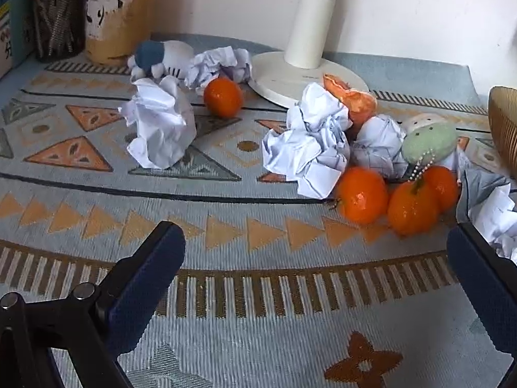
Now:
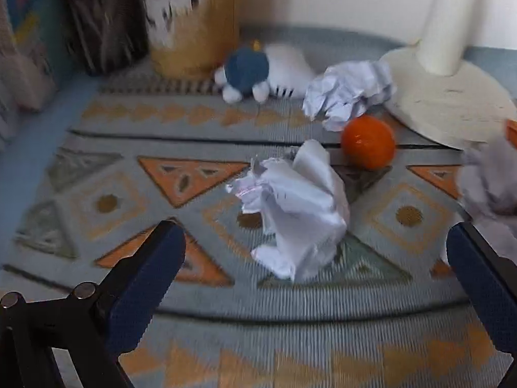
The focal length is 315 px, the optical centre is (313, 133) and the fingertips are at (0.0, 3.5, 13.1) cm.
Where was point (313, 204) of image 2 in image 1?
[163, 105]
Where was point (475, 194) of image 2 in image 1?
[295, 123]
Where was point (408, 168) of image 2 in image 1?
[256, 120]
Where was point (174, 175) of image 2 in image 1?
[89, 115]
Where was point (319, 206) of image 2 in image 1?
[167, 106]
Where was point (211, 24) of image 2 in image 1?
[130, 23]
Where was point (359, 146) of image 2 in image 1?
[214, 98]
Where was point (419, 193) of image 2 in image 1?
[260, 134]
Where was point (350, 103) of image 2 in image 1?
[215, 73]
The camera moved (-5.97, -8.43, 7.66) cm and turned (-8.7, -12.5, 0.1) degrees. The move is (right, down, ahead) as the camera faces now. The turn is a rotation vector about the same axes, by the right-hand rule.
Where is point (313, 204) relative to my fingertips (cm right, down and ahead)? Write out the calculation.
Same point in image 1: (163, 105)
Lens distortion: large, but it has little effect on this depth
With the camera's turn undone = (163, 105) rotated by (8.7, 12.5, -0.1) degrees = (238, 60)
Parallax in y = 60 - 204 = -144 px
Pixels from centre = 60 - 133 = -73 px
Depth = (focal length * move down - pixels from centre * move ahead) / parallax = (315 * (-8.43) - (-73) * 7.66) / (-144) = (-2655.45 - (-559.18)) / (-144) = -2096.27 / (-144) = 14.6 cm
Right of the camera = (x - centre x) * depth / focal length = (313 - 313) * 14.6 / 315 = 0.0 cm
Down from the camera = (y - centre y) * depth / focal length = (204 - 133) * 14.6 / 315 = 3.3 cm
From the fingertips = (right, down, depth) - fingertips = (0.0, 3.3, 14.6) - (0.0, 3.5, 13.1) = (0.0, -0.2, 1.5) cm
If I closed now, would that point be between the fingertips? no
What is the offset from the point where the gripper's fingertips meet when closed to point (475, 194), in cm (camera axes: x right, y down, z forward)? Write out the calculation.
Same point in image 1: (295, 123)
Lens distortion: large, but it has little effect on this depth
With the camera's turn undone = (295, 123) rotated by (8.7, 12.5, -0.1) degrees = (365, 74)
Parallax in y = 74 - 194 = -120 px
Pixels from centre = 74 - 133 = -59 px
Depth = (focal length * move down - pixels from centre * move ahead) / parallax = (315 * (-8.43) - (-59) * 7.66) / (-120) = (-2655.45 - (-451.94)) / (-120) = -2203.51 / (-120) = 18.4 cm
Right of the camera ~ 10.6 cm
Down from the camera ~ 4.0 cm
From the fingertips = (right, down, depth) - fingertips = (10.6, 4.0, 18.4) - (0.0, 3.5, 13.1) = (10.6, 0.5, 5.3) cm
If I closed now, would that point be between the fingertips? no
